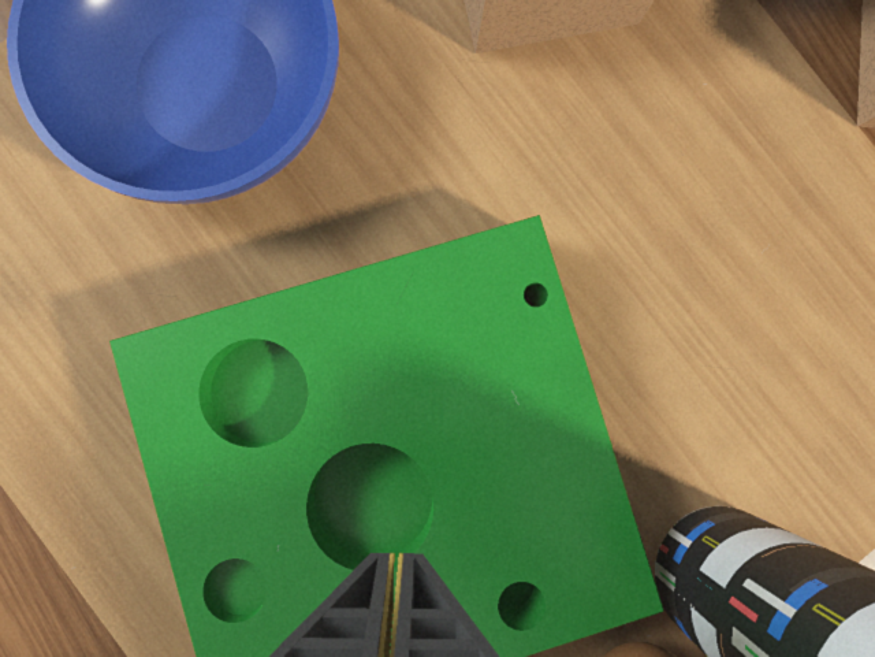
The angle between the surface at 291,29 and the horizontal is 37 degrees.
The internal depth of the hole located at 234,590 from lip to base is 0.6cm.
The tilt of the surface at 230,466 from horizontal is 0 degrees.
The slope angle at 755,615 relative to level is 90 degrees.
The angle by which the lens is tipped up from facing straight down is 4 degrees.
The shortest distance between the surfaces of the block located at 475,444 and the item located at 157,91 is 3.8cm.
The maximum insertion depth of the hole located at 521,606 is 2.0cm.
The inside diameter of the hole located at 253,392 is 3.8cm.
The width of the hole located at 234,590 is 2.1cm.
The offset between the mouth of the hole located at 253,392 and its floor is 1.2cm.
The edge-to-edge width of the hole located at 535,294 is 0.9cm.
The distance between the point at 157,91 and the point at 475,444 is 18.9cm.
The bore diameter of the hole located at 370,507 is 4.4cm.
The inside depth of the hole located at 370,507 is 1.6cm.
